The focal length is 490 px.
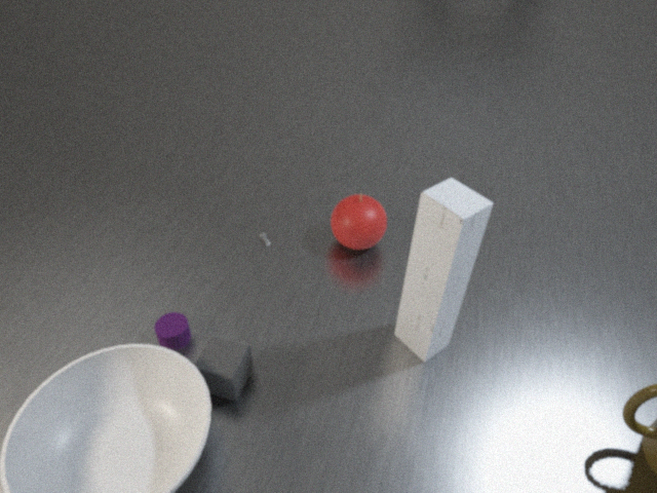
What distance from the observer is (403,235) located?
653 mm

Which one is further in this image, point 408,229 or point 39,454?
point 408,229

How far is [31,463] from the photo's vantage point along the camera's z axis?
390 mm

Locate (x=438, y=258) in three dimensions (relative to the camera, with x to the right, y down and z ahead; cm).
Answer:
(9.6, 1.0, 41.8)

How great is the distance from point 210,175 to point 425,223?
43.5 centimetres

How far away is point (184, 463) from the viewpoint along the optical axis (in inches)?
15.84

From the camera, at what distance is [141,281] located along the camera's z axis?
57.7cm

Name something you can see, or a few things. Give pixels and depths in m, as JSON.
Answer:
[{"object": "cube", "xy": [225, 367], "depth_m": 0.447}, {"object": "bowl", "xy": [110, 425], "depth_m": 0.440}, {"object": "box", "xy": [439, 265], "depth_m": 0.421}]

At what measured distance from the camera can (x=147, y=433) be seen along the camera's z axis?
1.426ft

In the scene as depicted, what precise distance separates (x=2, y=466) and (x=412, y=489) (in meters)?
0.320

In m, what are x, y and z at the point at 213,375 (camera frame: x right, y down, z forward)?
(-0.105, 0.118, 0.444)

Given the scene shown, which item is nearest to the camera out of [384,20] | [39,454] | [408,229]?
[39,454]

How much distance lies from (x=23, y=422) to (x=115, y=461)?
80 mm

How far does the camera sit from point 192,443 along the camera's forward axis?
0.414 m

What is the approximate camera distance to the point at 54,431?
418mm

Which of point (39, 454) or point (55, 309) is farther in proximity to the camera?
point (55, 309)

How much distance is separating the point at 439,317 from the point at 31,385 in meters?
0.399

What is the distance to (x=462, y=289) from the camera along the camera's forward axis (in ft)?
1.496
